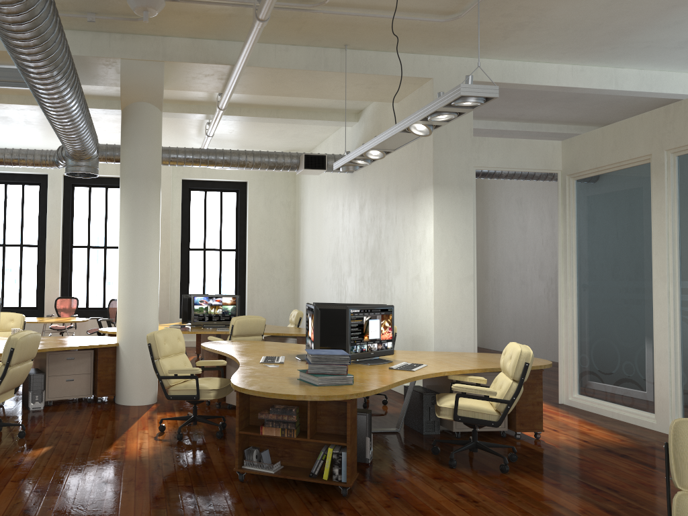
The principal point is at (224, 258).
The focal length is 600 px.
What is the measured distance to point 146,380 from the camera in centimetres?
725

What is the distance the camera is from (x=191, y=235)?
21793mm

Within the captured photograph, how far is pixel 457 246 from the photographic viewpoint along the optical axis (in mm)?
7537

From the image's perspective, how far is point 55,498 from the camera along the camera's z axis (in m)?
4.09

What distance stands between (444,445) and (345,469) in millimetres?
1877

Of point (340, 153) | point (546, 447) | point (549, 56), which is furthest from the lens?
point (340, 153)

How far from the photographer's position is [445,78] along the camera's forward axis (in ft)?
25.0

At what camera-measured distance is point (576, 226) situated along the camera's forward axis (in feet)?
24.9

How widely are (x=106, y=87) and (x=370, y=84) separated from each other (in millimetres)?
3919

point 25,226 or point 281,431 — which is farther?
point 25,226

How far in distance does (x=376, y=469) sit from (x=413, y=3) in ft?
15.3

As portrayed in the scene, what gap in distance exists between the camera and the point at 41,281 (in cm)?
1371

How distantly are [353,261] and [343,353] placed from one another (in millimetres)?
5927

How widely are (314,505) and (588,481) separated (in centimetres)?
228

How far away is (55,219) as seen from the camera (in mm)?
13620

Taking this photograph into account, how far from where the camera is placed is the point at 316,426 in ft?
14.8

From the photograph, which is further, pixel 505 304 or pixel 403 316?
pixel 505 304

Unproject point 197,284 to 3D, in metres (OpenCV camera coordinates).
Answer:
(-0.99, 0.97, 21.85)

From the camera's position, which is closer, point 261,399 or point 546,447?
point 261,399

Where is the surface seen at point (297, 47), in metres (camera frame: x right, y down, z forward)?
(0.89, -2.60, 7.36)

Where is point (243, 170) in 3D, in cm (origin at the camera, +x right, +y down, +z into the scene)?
(44, -208, 1426)

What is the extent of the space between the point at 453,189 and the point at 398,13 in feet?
7.66

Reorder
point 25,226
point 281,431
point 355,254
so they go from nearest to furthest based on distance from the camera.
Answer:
point 281,431 < point 355,254 < point 25,226
